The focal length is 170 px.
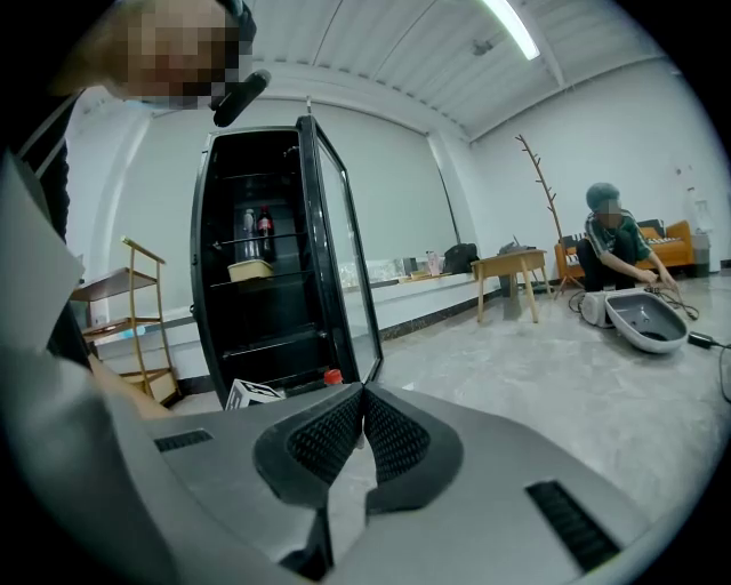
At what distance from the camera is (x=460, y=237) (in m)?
2.03

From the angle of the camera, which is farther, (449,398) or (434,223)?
(434,223)

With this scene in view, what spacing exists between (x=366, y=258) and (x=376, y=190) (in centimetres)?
72.1

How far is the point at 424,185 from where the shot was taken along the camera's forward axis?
6.042 feet

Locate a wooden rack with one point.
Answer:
(136, 310)

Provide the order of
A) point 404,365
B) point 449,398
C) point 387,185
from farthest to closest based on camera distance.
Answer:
point 387,185, point 404,365, point 449,398

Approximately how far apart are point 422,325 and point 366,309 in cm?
73.0

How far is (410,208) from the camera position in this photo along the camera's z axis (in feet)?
5.55

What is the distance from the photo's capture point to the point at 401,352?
0.93m

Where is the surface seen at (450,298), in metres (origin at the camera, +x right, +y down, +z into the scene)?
(0.811, 0.070, 1.523)

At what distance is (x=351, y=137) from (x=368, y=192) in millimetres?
714

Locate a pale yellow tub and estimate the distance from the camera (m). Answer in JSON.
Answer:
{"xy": [249, 272], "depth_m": 0.418}

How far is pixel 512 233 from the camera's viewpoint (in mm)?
2177

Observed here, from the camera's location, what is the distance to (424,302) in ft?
4.46

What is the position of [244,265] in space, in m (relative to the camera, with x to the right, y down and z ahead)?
(-0.330, -0.071, 0.411)

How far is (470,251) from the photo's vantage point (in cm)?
161.1

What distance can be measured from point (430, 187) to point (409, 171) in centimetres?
34.1

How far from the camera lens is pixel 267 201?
0.70 meters

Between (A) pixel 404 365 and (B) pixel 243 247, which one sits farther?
(A) pixel 404 365
